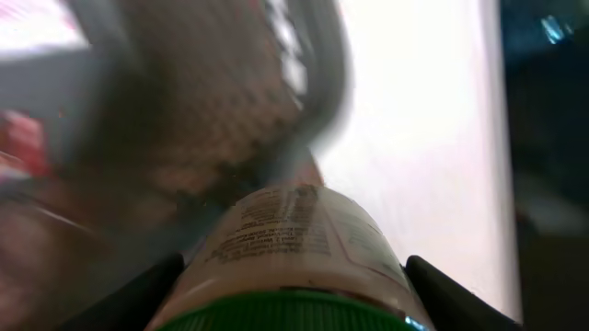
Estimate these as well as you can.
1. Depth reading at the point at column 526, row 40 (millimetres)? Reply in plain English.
Somewhere near 438 millimeters.
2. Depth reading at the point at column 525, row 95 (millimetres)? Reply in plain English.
Somewhere near 469 millimeters.
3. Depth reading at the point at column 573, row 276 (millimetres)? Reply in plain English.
Somewhere near 573 millimeters.
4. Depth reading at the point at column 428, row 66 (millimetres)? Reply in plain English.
Somewhere near 469 millimeters.
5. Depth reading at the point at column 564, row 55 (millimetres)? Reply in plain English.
Somewhere near 426 millimeters.
